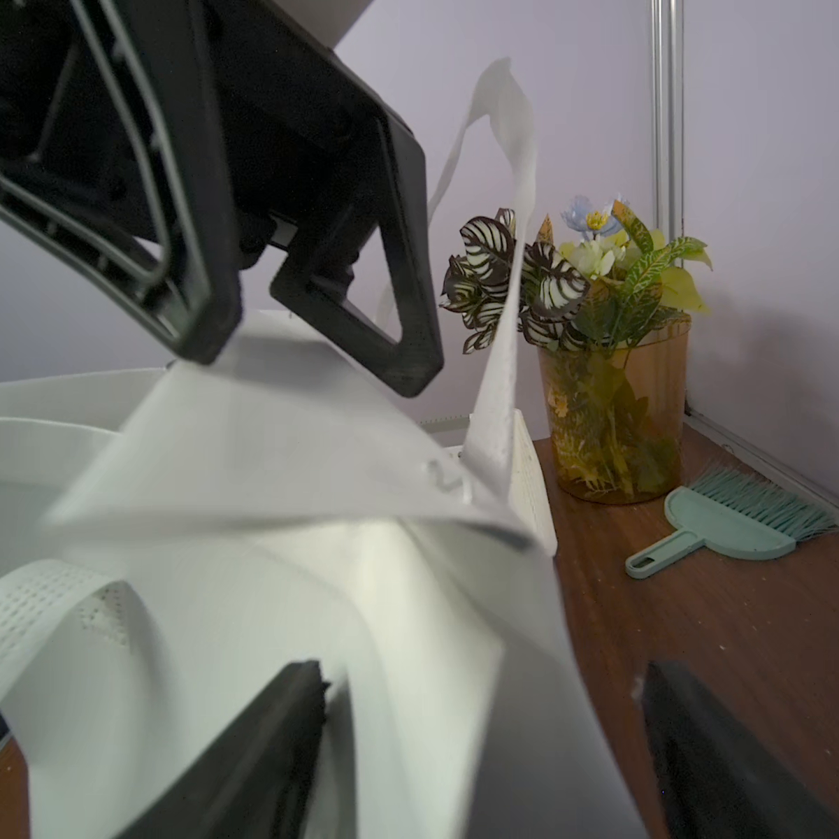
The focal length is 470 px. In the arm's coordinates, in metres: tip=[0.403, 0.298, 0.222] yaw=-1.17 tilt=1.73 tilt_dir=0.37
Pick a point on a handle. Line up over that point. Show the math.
Handle: pixel (664, 551)
Where the gripper would land: below the image
Error right in the image ≈ 0.156 m
Error up in the image ≈ 0.309 m
Image right, in the arm's axes = (cos(yaw), sin(yaw)) = (cos(-1.17), sin(-1.17)) = (0.390, -0.921)
Image up, in the arm's axes = (-sin(yaw), cos(yaw)) = (0.921, 0.390)
Move = error right × image right + error up × image up = 0.156 × (0.390, -0.921) + 0.309 × (0.921, 0.390) = (0.345, -0.023) m
Target = tip + move = (0.403, 0.298) + (0.345, -0.023) = (0.748, 0.275) m
Distance to move = √(0.345² + (-0.023)²) = 0.346 m
Already lined up (within 0.02 m)? 0.346 ≥ 0.02, so no
